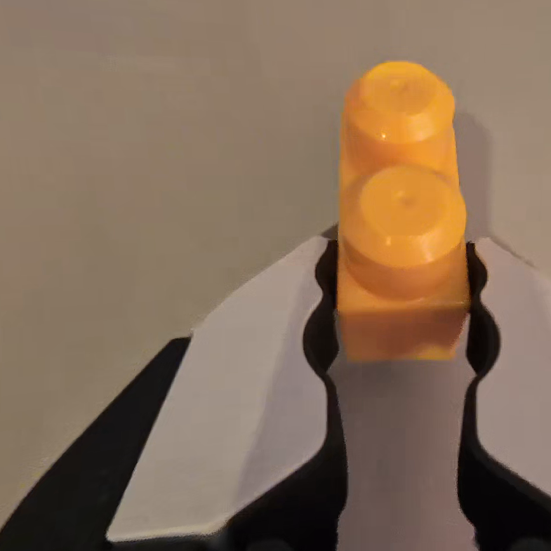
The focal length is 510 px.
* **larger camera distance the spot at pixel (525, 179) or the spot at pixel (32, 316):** spot at pixel (32, 316)
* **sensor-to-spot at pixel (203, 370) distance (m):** 0.093
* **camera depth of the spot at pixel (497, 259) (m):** 0.107
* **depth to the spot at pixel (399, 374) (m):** 0.176
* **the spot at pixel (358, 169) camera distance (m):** 0.126
